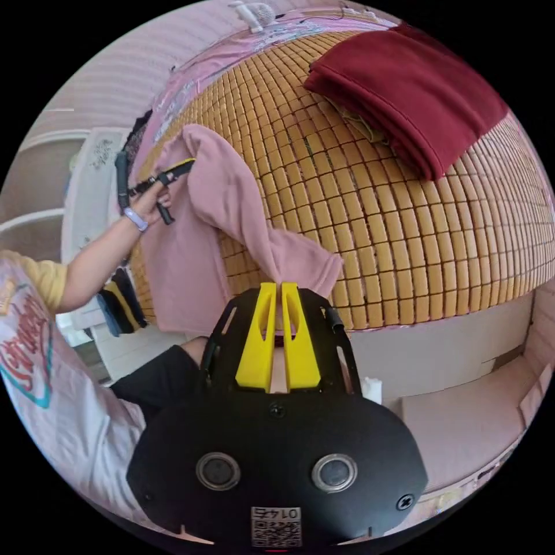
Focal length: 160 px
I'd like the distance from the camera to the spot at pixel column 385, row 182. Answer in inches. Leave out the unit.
7.4

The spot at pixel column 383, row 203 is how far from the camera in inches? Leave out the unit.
7.8

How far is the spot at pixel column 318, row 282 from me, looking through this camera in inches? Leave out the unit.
9.8

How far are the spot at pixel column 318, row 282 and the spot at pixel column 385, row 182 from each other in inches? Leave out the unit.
7.7

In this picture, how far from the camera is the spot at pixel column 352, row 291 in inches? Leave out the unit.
9.6

